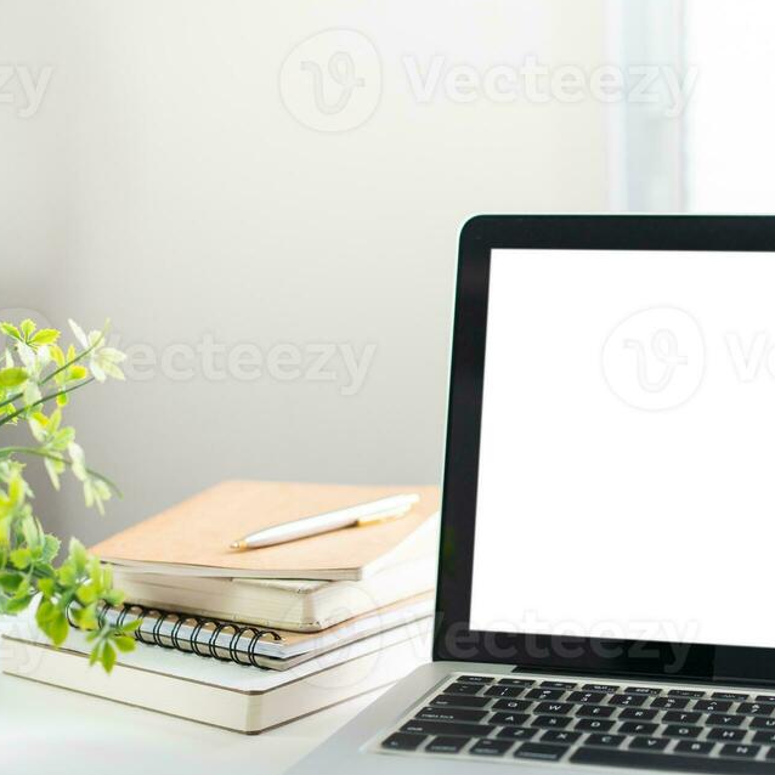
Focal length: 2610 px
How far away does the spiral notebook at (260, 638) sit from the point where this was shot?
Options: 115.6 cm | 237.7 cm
115.6 cm
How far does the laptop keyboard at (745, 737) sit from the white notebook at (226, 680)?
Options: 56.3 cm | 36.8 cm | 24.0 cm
24.0 cm
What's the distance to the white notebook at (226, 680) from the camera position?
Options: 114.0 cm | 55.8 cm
114.0 cm
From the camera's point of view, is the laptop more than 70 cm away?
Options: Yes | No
Yes
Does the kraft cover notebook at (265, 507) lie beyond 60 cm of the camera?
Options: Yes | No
Yes
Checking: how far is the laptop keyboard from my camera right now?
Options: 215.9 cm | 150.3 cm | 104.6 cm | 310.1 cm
104.6 cm
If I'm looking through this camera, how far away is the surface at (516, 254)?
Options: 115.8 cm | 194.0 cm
115.8 cm
